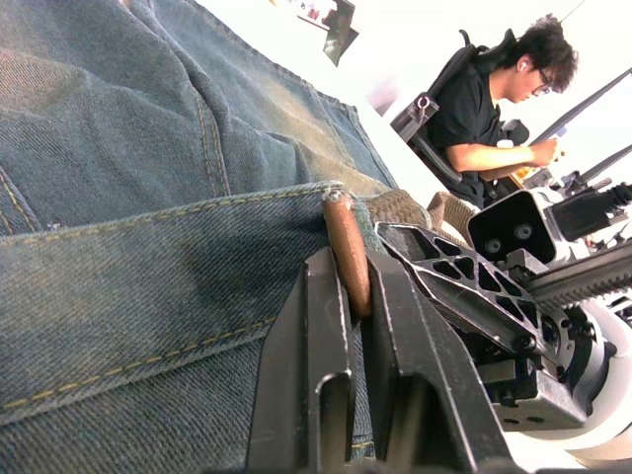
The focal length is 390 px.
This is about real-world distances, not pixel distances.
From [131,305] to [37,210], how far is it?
66 mm

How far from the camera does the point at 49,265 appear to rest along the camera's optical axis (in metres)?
0.099

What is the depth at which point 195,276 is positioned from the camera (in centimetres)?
10.4

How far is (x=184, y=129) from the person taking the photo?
0.698ft

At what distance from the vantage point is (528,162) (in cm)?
135.7

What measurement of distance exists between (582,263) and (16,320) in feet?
0.563

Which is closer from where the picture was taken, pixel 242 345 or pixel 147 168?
pixel 242 345

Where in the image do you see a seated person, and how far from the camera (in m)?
(493, 110), 1.431 m

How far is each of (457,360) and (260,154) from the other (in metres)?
0.203

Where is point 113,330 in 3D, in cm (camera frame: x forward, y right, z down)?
(9.1, -4.7, 2.3)

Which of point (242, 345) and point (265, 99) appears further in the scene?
point (265, 99)

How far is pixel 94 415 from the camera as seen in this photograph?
83mm

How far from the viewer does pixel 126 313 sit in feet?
0.307

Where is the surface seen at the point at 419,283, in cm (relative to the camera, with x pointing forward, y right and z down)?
(11.8, 3.2, 1.6)

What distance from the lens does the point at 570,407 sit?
130 millimetres

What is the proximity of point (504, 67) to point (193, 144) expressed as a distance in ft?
4.692

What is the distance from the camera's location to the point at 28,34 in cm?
18.8
